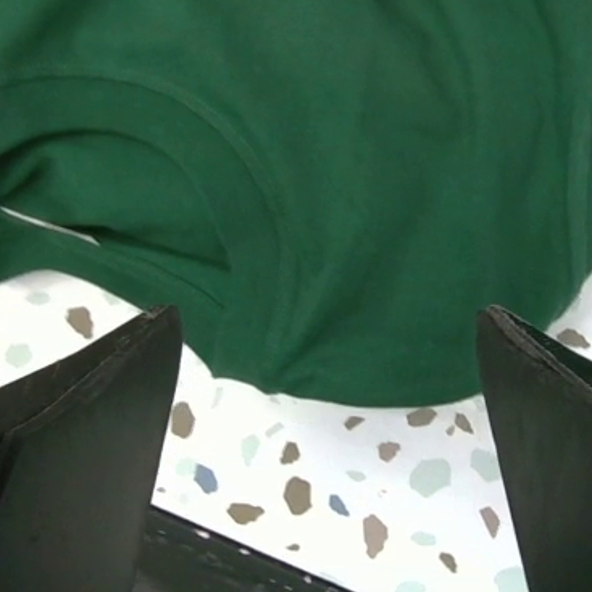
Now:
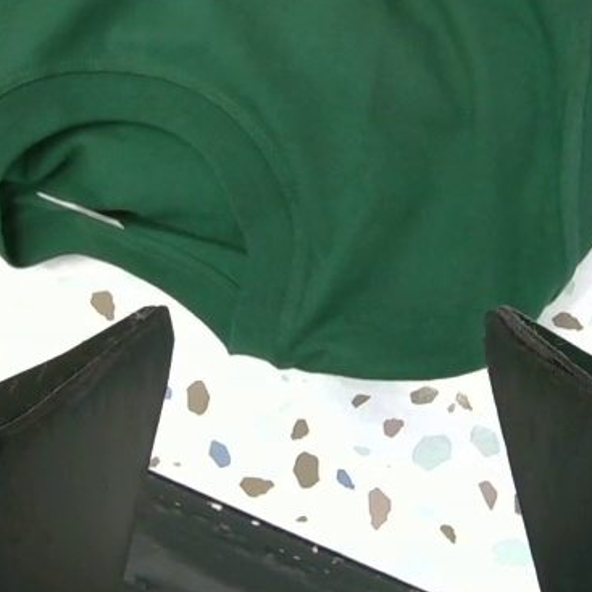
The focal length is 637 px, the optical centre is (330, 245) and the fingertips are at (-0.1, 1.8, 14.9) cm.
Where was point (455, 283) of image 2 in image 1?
[454, 302]
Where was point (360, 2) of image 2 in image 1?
out of view
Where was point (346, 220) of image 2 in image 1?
[336, 236]
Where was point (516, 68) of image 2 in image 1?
[519, 70]
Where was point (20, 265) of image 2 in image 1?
out of view
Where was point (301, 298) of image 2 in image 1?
[289, 319]
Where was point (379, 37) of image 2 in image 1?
[370, 38]
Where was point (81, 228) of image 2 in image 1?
[53, 243]
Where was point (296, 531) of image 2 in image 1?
[287, 560]
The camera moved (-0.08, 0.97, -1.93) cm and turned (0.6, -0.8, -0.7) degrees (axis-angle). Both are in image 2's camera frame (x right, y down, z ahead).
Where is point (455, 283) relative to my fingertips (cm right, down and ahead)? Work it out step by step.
Match in image 1: (454, 302)
Lens distortion: small
With the camera's turn undone = (454, 302) rotated by (-0.6, 0.8, 0.7) degrees = (463, 310)
Parallax in y = 310 - 283 = 27 px
Pixels from centre = 310 - 245 = 65 px
Depth = (focal length * move down - pixels from centre * move ahead) / parallax = (637 * 0.97 - 65 * (-1.93)) / 27 = (617.89 - (-125.45)) / 27 = 743.34 / 27 = 27.5 cm
Right of the camera = (x - centre x) * depth / focal length = (455 - 330) * 27.5 / 637 = 5.4 cm
Down from the camera = (y - centre y) * depth / focal length = (283 - 245) * 27.5 / 637 = 1.6 cm
Offset = (right, down, depth) - fingertips = (5.4, 1.6, 27.5) - (-0.1, 1.8, 14.9) = (5.5, -0.2, 12.6) cm
Would closing now pinch that exact spot? no
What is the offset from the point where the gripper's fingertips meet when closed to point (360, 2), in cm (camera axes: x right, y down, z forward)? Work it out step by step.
Match in image 1: out of view, so can't triangulate
Depth ~ 26.8 cm
Right of the camera = (x - centre x) * depth / focal length = (360 - 330) * 26.8 / 637 = 1.3 cm
Down from the camera = (y - centre y) * depth / focal length = (2 - 245) * 26.8 / 637 = -10.2 cm
Offset = (right, down, depth) - fingertips = (1.3, -10.2, 26.8) - (-0.1, 1.8, 14.9) = (1.4, -12.0, 11.9) cm
Would closing now pinch that exact spot? no
